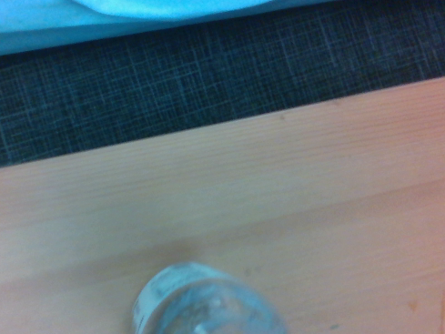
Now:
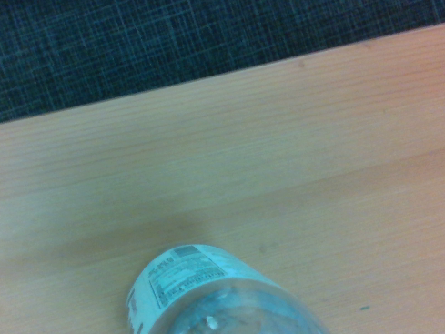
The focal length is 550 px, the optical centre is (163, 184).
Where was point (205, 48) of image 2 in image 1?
[211, 105]
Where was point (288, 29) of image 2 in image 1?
[287, 89]
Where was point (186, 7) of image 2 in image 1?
[194, 69]
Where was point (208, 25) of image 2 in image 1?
[214, 85]
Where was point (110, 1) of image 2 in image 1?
[127, 62]
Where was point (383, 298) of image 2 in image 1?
[349, 318]
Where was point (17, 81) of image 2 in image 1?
[41, 131]
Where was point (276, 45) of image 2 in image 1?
[276, 103]
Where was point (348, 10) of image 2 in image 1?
[342, 73]
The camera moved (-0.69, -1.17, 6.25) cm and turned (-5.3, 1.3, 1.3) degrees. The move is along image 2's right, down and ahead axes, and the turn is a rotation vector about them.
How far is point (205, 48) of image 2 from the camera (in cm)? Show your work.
Match in image 1: (211, 105)
Lens distortion: small
Without the rotation = (211, 105) rotated by (5.3, -1.3, -1.3) degrees = (197, 51)
Disparity in x = 197 - 205 = -8 px, too small to triangulate
Estimated depth ≈ 75.6 cm
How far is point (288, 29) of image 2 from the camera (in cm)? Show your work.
Match in image 1: (287, 89)
Lens distortion: small
Without the rotation = (287, 89) rotated by (5.3, -1.3, -1.3) degrees = (274, 33)
Disparity in x = 274 - 288 = -14 px
Pixels from centre = 274 - 163 = 111 px
Depth = (focal length * move right - pixels from centre * move ahead) / disparity = (550 * (-0.69) - 111 * 6.25) / (-14) = (-379.5 - 693.75) / (-14) = -1073.25 / (-14) = 76.7 cm
